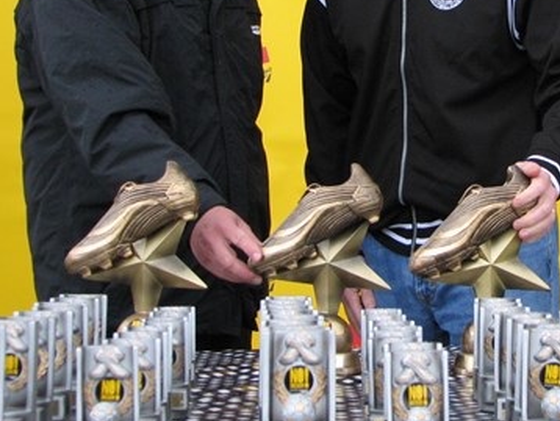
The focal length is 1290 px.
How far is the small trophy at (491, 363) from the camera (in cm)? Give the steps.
Opposite edges: (508, 298), (479, 408)
True size ~ 16.9 cm
Size in pixels = sqrt((508 - 479)**2 + (408 - 298)**2) = 114 px
Distance = focal length * true size / size in pixels = 1290 * 16.9 / 114 = 191.2 cm
